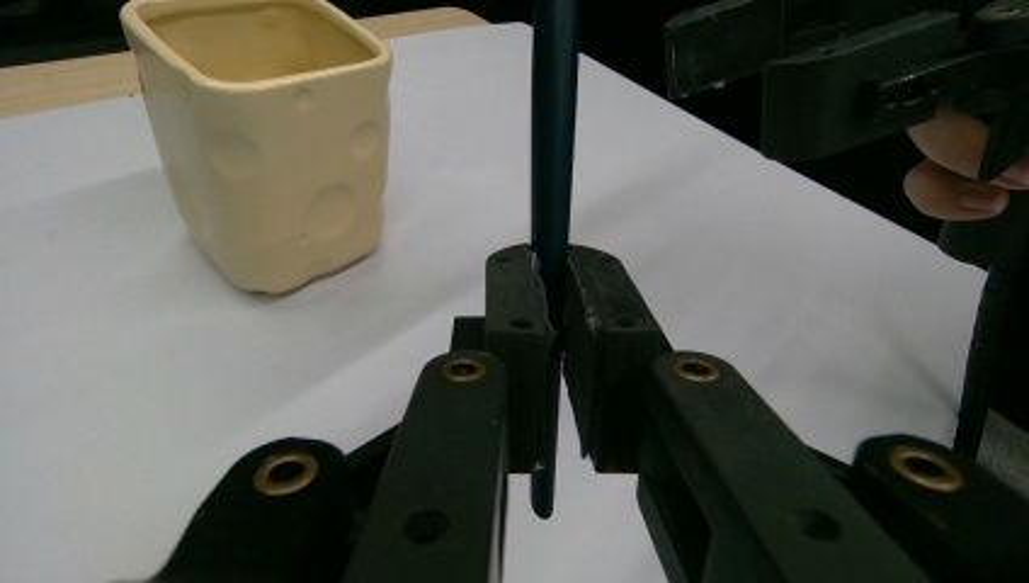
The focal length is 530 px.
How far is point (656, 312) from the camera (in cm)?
30.7
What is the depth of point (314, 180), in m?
0.219
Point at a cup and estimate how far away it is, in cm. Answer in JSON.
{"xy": [290, 188], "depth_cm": 21.2}
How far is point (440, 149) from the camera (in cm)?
37.5
